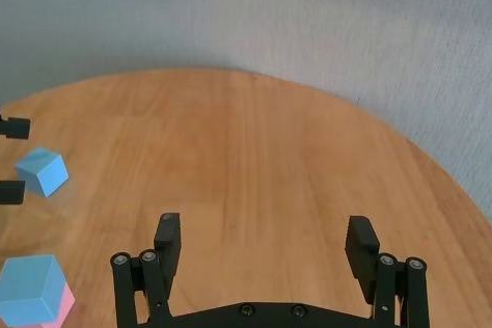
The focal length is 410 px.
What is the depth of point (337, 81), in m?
0.504
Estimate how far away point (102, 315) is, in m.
0.290
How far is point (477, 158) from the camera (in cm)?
46.5
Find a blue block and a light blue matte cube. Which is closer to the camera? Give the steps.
Blue block: pixel (29, 290), depth ≈ 24.2 cm
Light blue matte cube: pixel (43, 170), depth ≈ 36.8 cm
Comparison: 24.2 < 36.8
Answer: blue block
